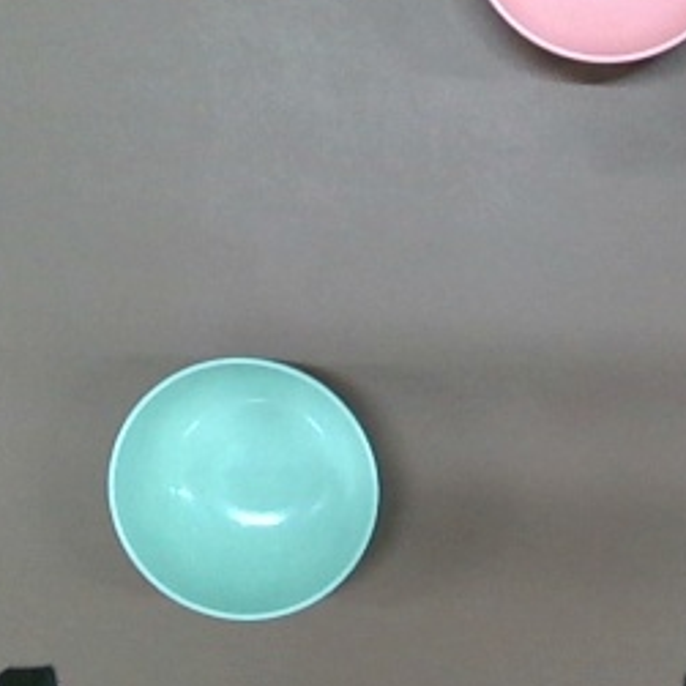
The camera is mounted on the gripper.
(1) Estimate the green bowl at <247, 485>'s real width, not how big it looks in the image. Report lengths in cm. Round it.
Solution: The span of the green bowl at <247, 485> from edge to edge is 14 centimetres.
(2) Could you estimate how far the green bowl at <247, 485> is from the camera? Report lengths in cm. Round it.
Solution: The distance from the camera to the green bowl at <247, 485> is 58 centimetres.
